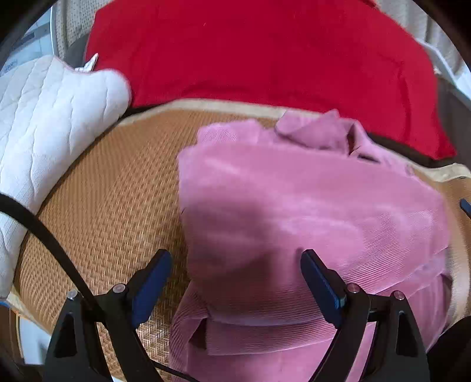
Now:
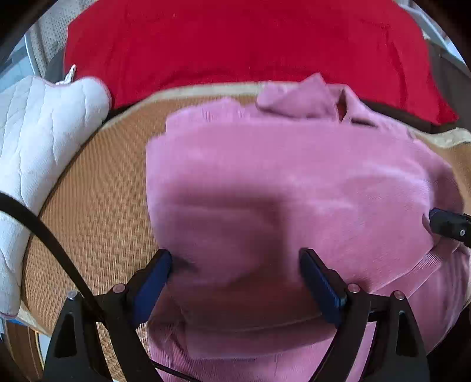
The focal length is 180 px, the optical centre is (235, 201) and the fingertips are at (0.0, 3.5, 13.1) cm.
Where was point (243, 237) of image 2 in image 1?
[262, 243]
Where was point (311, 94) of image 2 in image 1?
[326, 128]
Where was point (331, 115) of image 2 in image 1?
[341, 149]
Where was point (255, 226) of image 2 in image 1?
[271, 236]
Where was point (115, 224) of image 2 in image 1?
[127, 222]
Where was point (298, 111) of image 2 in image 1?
[314, 142]
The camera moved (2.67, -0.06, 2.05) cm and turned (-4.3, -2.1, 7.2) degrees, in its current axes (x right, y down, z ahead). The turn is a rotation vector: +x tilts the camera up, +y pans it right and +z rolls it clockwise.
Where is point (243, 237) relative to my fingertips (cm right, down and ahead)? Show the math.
In image 1: (262, 243)
Lens distortion: small
With the camera's turn undone = (262, 243) rotated by (4.3, 2.1, -7.2) degrees = (273, 225)
Parallax in x = 273 - 243 = 30 px
Pixels from centre = 273 - 235 = 38 px
Depth = (focal length * move right - pixels from centre * move ahead) / parallax = (180 * 2.67 - 38 * 2.05) / 30 = (480.6 - 77.9) / 30 = 402.7 / 30 = 13.4 cm
Right of the camera = (x - centre x) * depth / focal length = (243 - 235) * 13.4 / 180 = 0.6 cm
Down from the camera = (y - centre y) * depth / focal length = (237 - 201) * 13.4 / 180 = 2.7 cm
Offset = (right, down, depth) - fingertips = (0.6, 2.7, 13.4) - (0.0, 3.5, 13.1) = (0.6, -0.8, 0.3) cm
Between the fingers? maybe
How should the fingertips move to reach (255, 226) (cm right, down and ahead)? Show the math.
In image 1: (271, 236)
Lens distortion: small
With the camera's turn undone = (271, 236) rotated by (4.3, 2.1, -7.2) degrees = (281, 217)
Parallax in x = 281 - 255 = 26 px
Pixels from centre = 281 - 235 = 46 px
Depth = (focal length * move right - pixels from centre * move ahead) / parallax = (180 * 2.67 - 46 * 2.05) / 26 = (480.6 - 94.3) / 26 = 386.3 / 26 = 14.9 cm
Right of the camera = (x - centre x) * depth / focal length = (255 - 235) * 14.9 / 180 = 1.7 cm
Down from the camera = (y - centre y) * depth / focal length = (226 - 201) * 14.9 / 180 = 2.1 cm
Offset = (right, down, depth) - fingertips = (1.7, 2.1, 14.9) - (0.0, 3.5, 13.1) = (1.7, -1.4, 1.8) cm
Between the fingers? no
